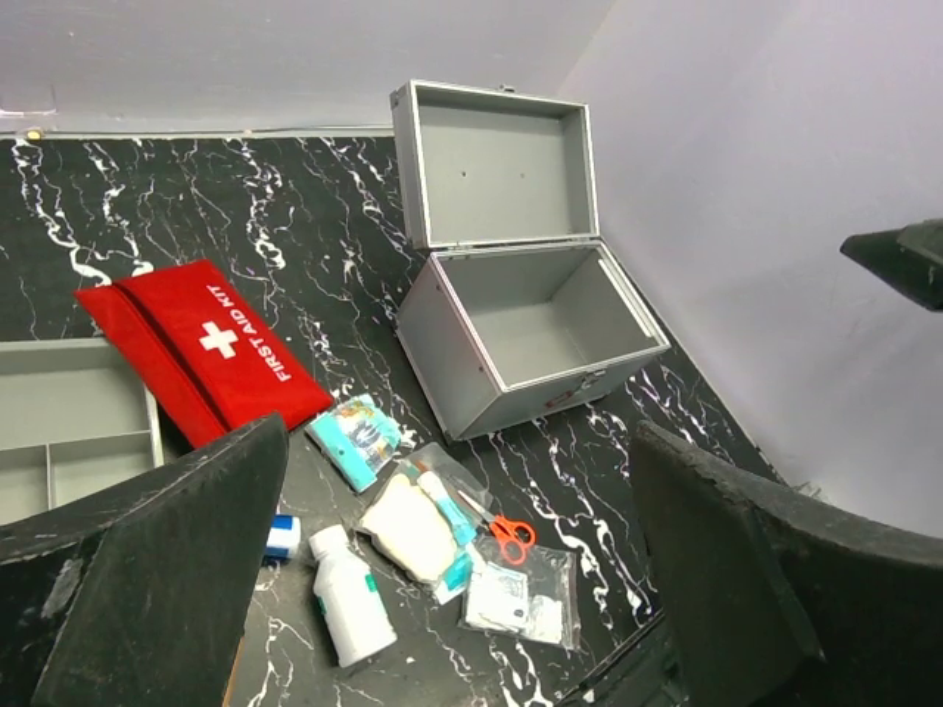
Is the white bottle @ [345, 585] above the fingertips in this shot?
No.
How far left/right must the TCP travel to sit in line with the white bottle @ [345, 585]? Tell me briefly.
Something like 8.6 centimetres to the left.
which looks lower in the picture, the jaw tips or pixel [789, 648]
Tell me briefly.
In the picture, pixel [789, 648] appears lower than the jaw tips.
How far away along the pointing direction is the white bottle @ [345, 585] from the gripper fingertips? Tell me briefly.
6.6 centimetres more.
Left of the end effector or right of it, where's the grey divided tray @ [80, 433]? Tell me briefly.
Hmm, left.
